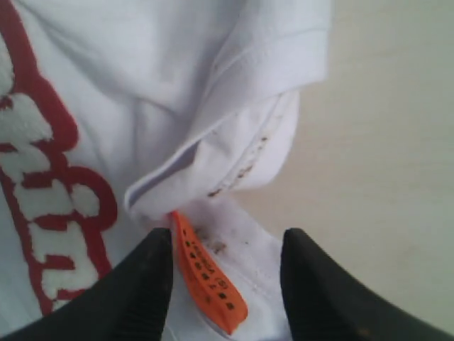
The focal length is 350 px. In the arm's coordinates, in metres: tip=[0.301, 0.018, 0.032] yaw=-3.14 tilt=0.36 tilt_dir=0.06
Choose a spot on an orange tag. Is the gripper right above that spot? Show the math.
Orange tag: at (213, 298)
Going straight down, the gripper lands at: (257, 192)
Gap right in the image ≈ -0.001 m
Gap up in the image ≈ -0.015 m
Image right, in the arm's axes = (cos(yaw), sin(yaw)) = (cos(-3.14), sin(-3.14)) = (-1.000, -0.002)
Image up, in the arm's axes = (-sin(yaw), cos(yaw)) = (0.002, -1.000)
Move = gap right · image right + gap up · image up = -0.001 · (-1.000, -0.002) + (-0.015) · (0.002, -1.000) = (0.001, 0.015) m
Goal = tip + move = (0.301, 0.018) + (0.001, 0.015) = (0.302, 0.033) m
Length of the move = √(0.001² + 0.015²) = 0.015 m
Lined up (within 0.02 m)? 0.015 < 0.02, so yes
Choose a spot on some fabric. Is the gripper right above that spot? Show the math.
Fabric: at (144, 108)
Going straight down, the gripper lands at: (257, 192)
Gap right in the image ≈ -0.050 m
Gap up in the image ≈ 0.036 m
Image right, in the arm's axes = (cos(yaw), sin(yaw)) = (cos(-3.14), sin(-3.14)) = (-1.000, -0.002)
Image up, in the arm's axes = (-sin(yaw), cos(yaw)) = (0.002, -1.000)
Move = gap right · image right + gap up · image up = -0.050 · (-1.000, -0.002) + 0.036 · (0.002, -1.000) = (0.050, -0.036) m
Goal = tip + move = (0.301, 0.018) + (0.050, -0.036) = (0.351, -0.018) m
Length of the move = √(0.050² + (-0.036)²) = 0.062 m
Lined up (within 0.02 m)? 0.062 ≥ 0.02, so no
